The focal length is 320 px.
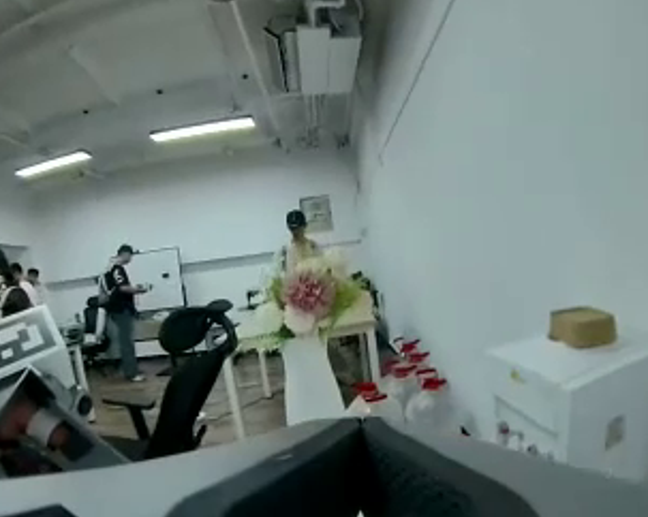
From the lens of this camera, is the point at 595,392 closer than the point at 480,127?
Yes

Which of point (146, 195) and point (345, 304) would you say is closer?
point (345, 304)

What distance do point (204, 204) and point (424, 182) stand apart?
4083mm

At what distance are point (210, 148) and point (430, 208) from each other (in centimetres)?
426.8

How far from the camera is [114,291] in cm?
421.5

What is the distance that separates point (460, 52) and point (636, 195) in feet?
3.501

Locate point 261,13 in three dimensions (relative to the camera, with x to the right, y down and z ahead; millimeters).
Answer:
(-621, -2232, 2560)

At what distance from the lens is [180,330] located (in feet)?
3.228

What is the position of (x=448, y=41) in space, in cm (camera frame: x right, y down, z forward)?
(57.2, -105.6, 131.2)

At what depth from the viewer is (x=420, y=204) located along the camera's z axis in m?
2.170

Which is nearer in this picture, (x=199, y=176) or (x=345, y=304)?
(x=345, y=304)

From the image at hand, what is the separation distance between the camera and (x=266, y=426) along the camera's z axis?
236.1 centimetres

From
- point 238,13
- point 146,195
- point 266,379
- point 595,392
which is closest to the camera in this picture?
point 595,392

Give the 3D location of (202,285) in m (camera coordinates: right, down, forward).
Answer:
(-1.952, 0.423, 5.083)

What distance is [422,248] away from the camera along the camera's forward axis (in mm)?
2226

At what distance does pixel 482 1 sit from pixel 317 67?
218.2cm

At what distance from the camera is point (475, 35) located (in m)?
1.055

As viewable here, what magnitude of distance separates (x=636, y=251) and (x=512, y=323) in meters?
0.653

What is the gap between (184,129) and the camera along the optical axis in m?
3.703

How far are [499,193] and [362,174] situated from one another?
3572 mm

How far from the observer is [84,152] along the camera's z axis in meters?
4.080

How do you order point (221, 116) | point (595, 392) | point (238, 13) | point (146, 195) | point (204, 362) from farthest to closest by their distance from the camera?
point (146, 195)
point (221, 116)
point (238, 13)
point (204, 362)
point (595, 392)

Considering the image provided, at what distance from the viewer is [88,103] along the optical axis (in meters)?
3.709
